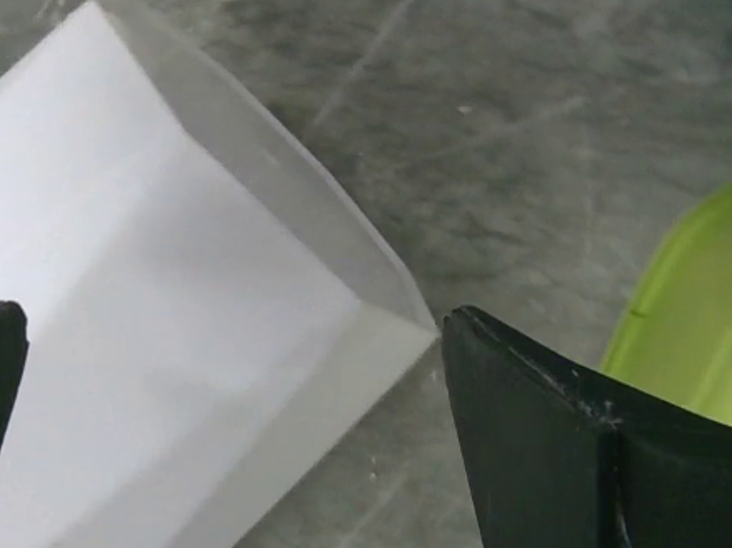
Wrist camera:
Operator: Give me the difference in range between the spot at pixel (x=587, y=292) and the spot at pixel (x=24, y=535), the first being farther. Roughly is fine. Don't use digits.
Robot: Twelve centimetres
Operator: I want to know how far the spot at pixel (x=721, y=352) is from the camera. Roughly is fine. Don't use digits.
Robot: Twenty-four centimetres
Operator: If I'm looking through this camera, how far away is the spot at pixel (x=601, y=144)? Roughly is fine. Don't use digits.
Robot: Thirty centimetres
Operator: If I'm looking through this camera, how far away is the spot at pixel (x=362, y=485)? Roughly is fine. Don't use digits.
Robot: Thirty-five centimetres
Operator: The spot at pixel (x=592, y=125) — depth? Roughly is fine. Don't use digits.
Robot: Thirty centimetres
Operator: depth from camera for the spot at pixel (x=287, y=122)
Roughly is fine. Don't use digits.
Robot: Thirty-three centimetres
